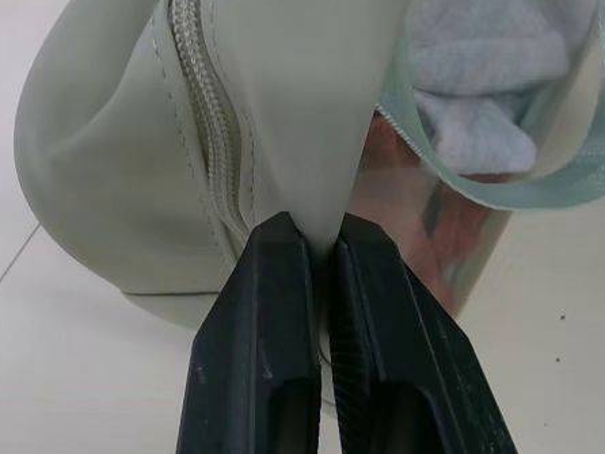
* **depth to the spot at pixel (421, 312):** 70 mm.
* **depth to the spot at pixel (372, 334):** 67 mm.
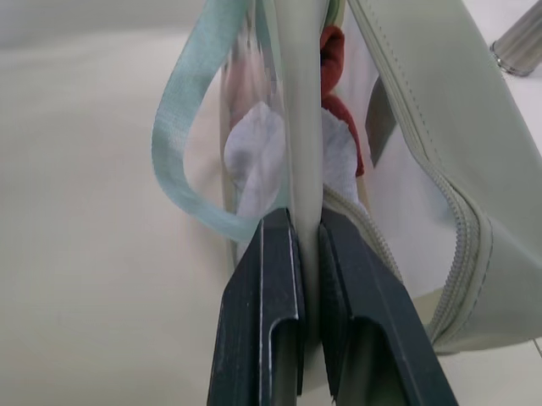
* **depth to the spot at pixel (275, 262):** 66 mm.
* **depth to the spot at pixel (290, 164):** 80 mm.
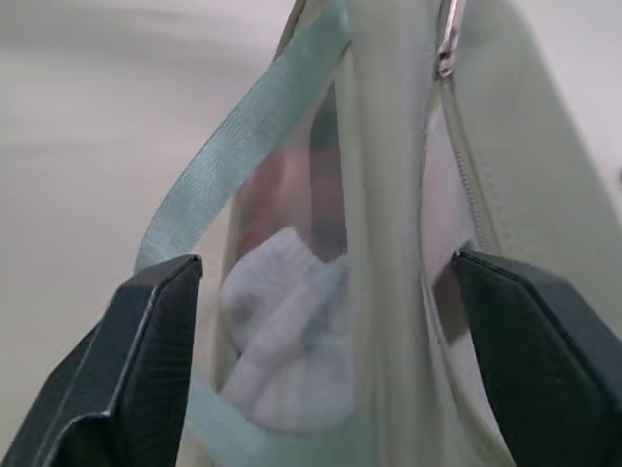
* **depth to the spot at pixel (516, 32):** 133 mm.
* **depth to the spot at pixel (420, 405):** 84 mm.
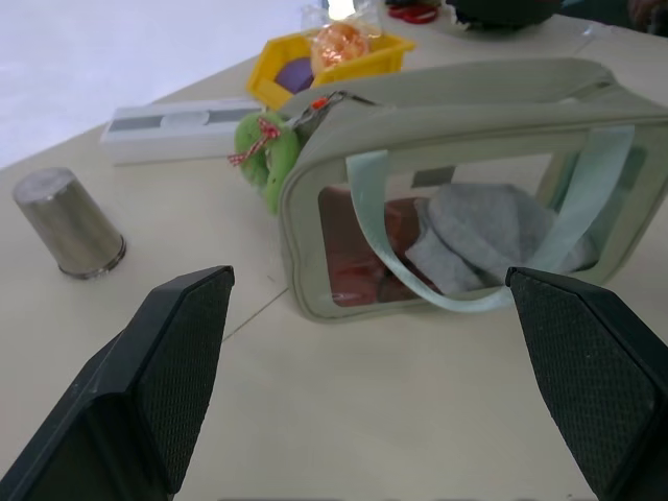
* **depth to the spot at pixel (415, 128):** 228 mm.
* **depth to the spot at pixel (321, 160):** 227 mm.
